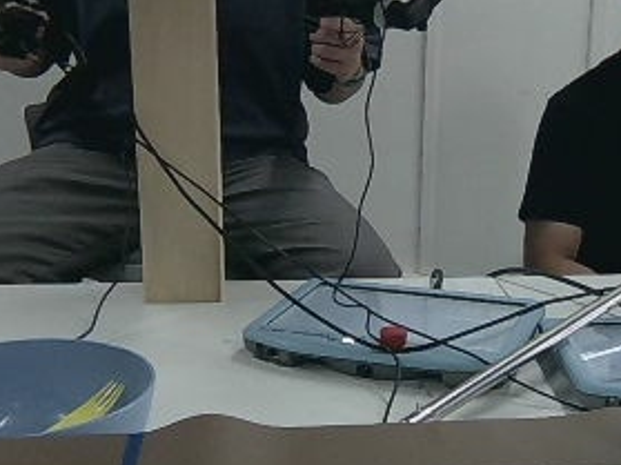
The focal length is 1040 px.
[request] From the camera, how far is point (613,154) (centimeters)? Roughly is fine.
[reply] Around 166 centimeters.
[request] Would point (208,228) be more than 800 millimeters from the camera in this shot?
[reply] Yes.
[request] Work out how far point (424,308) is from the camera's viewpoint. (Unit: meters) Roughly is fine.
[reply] Around 1.17 meters.
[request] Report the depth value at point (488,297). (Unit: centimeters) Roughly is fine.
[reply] Around 120 centimeters.
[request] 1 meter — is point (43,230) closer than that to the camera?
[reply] No.
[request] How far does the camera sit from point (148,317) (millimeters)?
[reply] Around 1231 millimeters.
